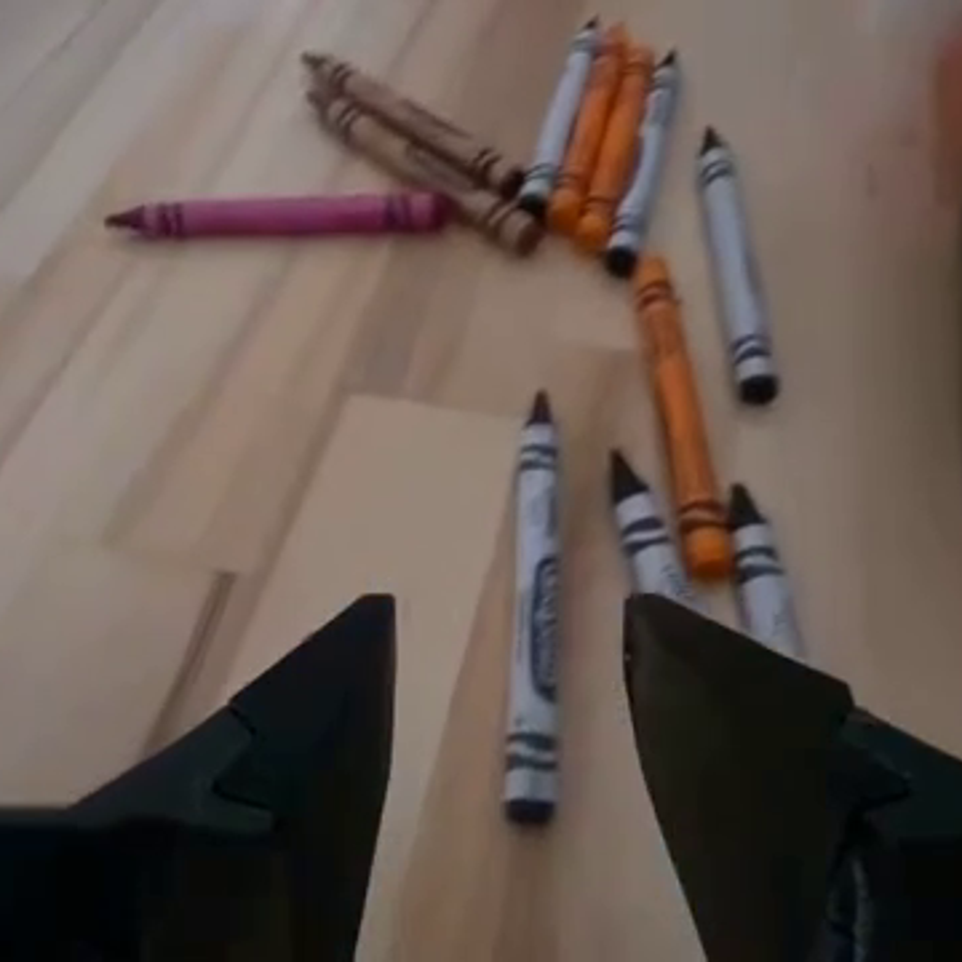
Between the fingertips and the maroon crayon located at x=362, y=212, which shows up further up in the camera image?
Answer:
The maroon crayon located at x=362, y=212
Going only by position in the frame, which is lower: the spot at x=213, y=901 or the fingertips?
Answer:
The spot at x=213, y=901
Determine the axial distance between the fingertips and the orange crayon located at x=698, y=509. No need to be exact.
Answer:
7 cm
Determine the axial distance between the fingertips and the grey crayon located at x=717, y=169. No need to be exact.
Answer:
14 cm
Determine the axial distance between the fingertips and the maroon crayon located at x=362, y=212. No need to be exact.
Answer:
14 cm
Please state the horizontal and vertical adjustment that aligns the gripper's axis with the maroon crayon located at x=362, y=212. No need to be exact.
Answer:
3 cm to the left, 5 cm up
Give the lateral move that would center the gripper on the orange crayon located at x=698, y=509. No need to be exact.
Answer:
4 cm to the right
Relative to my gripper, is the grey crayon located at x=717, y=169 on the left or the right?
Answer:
Right
